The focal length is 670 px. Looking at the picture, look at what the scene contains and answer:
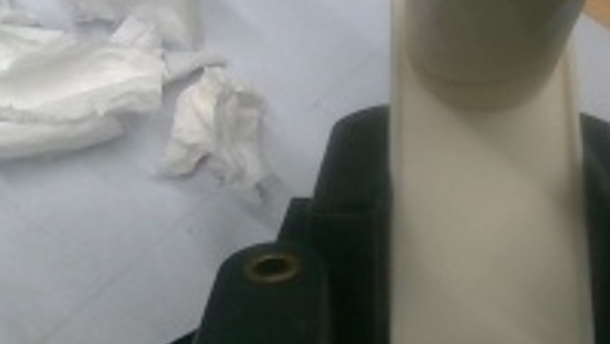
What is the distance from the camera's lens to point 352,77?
0.891 feet

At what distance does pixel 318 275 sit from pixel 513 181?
0.109 ft

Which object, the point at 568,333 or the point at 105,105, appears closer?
the point at 568,333

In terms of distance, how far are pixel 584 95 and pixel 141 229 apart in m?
0.197

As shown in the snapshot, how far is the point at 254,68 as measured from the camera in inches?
10.50

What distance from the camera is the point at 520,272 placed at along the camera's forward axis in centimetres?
8.4

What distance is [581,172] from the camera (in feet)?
0.289

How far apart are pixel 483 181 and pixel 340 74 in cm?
18.7

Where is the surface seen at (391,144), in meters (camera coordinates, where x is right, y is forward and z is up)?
(0.013, 0.095, 0.004)

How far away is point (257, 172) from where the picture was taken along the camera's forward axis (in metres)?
0.237

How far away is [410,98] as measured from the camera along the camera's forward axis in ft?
0.316

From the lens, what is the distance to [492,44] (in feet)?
0.277

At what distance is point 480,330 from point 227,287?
0.107 ft

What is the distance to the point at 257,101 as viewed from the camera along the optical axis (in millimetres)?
254

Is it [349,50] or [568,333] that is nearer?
[568,333]

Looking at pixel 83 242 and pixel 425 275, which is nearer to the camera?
pixel 425 275

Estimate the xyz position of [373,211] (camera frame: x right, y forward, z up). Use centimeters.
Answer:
(0.8, 8.0, -0.5)
